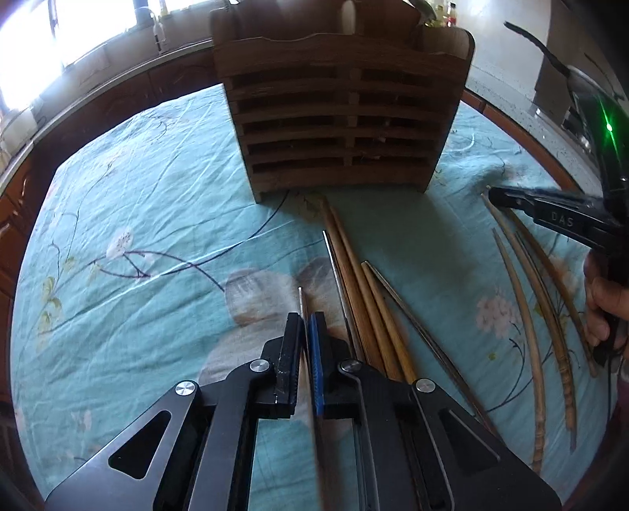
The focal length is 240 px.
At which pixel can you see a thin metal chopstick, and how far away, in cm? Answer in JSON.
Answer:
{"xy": [302, 300], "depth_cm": 13.1}

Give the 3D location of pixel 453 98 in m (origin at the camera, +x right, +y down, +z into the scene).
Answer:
(0.094, -0.100, 0.104)

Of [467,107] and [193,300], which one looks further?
[467,107]

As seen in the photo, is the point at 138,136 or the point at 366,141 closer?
the point at 366,141

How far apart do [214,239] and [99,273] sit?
0.106 metres

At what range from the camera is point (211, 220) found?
0.539 feet

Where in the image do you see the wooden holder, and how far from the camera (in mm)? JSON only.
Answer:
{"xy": [342, 114], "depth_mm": 119}

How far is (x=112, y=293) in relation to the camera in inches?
5.27

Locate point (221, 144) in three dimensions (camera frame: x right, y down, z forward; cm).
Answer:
(-8.2, -11.6, 21.8)

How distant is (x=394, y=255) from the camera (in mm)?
145

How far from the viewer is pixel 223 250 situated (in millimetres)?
150

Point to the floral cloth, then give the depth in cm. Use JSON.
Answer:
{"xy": [138, 219], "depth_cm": 16.9}

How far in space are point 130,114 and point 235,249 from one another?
112.4 centimetres

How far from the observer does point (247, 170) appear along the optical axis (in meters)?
0.148

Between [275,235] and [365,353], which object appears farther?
[275,235]

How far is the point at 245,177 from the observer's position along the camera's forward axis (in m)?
0.187

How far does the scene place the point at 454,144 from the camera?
217 mm

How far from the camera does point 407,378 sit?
0.340 ft

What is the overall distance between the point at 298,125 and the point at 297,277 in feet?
0.292

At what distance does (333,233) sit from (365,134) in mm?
66
